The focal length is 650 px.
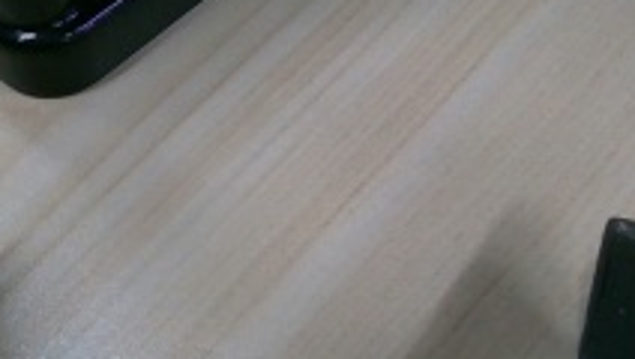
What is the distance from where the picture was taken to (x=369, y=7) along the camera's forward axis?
132mm

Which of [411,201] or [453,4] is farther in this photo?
[453,4]

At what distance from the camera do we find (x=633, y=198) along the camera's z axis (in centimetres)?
12.0

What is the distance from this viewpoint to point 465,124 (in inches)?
4.80

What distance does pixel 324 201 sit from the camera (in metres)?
0.110

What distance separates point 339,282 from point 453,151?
33 mm

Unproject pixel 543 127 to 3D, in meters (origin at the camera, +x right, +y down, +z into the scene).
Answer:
(0.039, -0.009, 0.124)

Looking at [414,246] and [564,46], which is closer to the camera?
[414,246]

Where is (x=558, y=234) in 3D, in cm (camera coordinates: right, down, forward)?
(3.9, 0.9, 11.4)

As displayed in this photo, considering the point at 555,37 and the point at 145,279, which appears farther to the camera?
the point at 555,37

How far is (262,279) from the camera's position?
0.102 m

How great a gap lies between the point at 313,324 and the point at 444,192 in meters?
0.033

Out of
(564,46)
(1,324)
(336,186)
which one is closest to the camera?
(1,324)

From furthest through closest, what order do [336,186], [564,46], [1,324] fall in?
[564,46]
[336,186]
[1,324]

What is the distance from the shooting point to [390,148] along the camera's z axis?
0.385ft

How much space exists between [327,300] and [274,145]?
0.095 feet

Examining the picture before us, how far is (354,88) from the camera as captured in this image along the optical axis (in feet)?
0.401

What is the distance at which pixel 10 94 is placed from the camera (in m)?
0.110

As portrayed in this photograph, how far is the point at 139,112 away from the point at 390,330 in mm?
56

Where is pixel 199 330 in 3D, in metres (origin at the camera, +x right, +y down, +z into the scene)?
(-0.018, 0.023, 0.097)

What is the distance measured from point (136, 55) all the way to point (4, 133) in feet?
0.092

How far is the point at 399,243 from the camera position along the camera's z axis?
109mm
